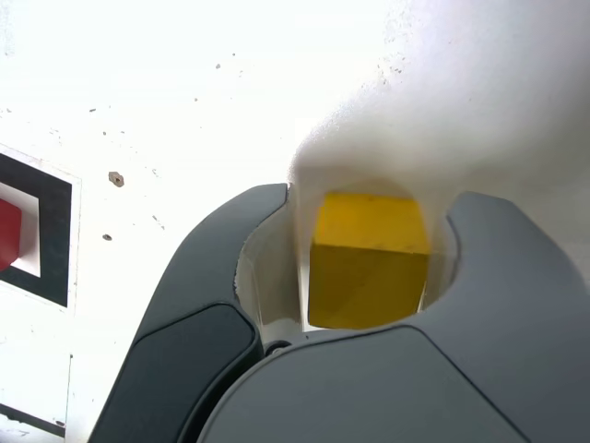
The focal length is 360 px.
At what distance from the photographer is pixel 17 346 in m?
0.265

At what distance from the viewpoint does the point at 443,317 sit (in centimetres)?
6.4

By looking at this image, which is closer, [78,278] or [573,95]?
[573,95]

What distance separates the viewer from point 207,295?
78 millimetres

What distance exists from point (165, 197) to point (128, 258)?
5.0cm

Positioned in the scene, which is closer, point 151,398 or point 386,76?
point 151,398

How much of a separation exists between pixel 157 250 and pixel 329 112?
115 mm

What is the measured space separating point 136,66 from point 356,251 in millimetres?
113

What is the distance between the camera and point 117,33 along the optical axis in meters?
0.137

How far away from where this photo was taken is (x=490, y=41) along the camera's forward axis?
0.382 ft

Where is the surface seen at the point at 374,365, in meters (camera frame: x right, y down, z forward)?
(0.013, 0.023, 0.057)

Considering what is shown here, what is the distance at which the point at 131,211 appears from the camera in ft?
0.590

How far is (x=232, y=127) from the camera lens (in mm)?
148

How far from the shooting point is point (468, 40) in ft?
0.385

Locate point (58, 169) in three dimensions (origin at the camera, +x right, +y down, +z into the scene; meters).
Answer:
(-0.115, -0.026, 0.175)

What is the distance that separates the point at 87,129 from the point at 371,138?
0.126 metres

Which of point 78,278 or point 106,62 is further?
point 78,278
